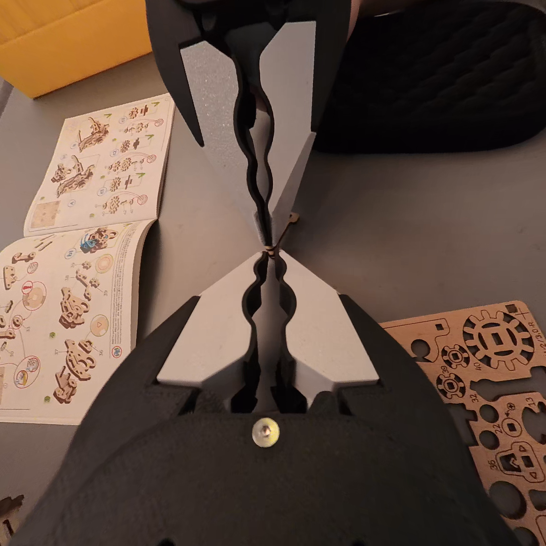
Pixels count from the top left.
So how far away from us is the laser-cut wooden parts sheet at (472, 399) in this picture?
[A] 24.6 centimetres
[B] 16.7 centimetres
[C] 36.2 centimetres
[D] 11.3 centimetres
[D] 11.3 centimetres
What depth would a depth sensor at the camera report for the yellow box at (74, 38)?
[A] 24.8 centimetres
[B] 6.4 centimetres
[C] 49.0 centimetres
[D] 12.6 centimetres
[A] 24.8 centimetres
Could you estimate how far the spot at pixel (448, 235) is from the camera?
[A] 45.3 centimetres
[B] 25.5 centimetres
[C] 14.3 centimetres
[C] 14.3 centimetres
